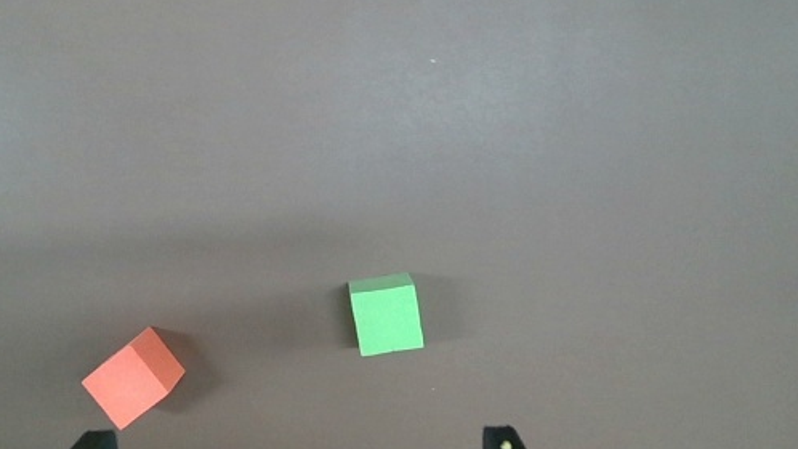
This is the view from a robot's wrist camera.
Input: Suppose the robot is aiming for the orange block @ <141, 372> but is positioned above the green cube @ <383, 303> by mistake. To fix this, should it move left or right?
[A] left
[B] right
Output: A
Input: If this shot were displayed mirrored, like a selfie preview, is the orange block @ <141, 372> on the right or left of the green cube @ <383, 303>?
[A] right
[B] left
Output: A
